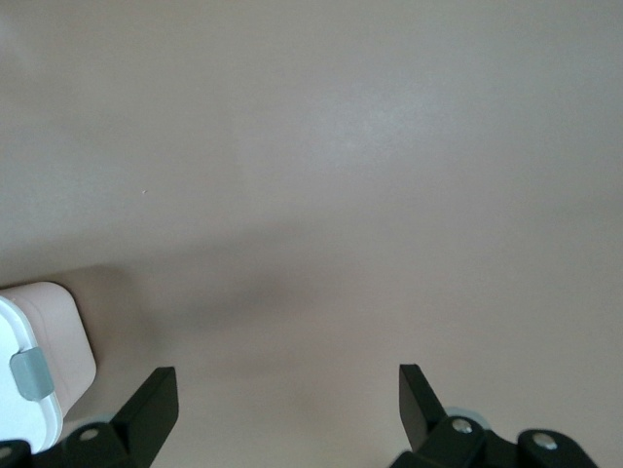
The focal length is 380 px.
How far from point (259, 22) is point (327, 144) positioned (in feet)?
0.651

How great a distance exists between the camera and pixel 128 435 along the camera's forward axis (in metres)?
0.117

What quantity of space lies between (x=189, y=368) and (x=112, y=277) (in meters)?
0.196

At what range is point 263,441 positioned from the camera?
2.151 ft

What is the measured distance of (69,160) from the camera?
22.66 inches

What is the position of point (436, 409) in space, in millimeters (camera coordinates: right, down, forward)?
(37, 53, 114)

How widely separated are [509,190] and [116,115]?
0.610 m

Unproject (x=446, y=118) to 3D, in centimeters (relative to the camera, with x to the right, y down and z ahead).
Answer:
(19.8, -17.4, 55.9)

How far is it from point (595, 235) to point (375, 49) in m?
0.446

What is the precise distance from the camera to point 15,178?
58.1 cm

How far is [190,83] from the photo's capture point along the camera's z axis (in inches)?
21.84

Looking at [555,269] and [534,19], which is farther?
[555,269]

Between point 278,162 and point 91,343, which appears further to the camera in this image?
point 91,343

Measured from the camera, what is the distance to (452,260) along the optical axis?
0.597 meters

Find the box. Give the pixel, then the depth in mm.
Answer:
[54, 326], 530 mm

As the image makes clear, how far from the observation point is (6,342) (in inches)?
18.41

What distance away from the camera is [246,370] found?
0.633 metres

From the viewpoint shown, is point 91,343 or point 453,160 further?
point 91,343
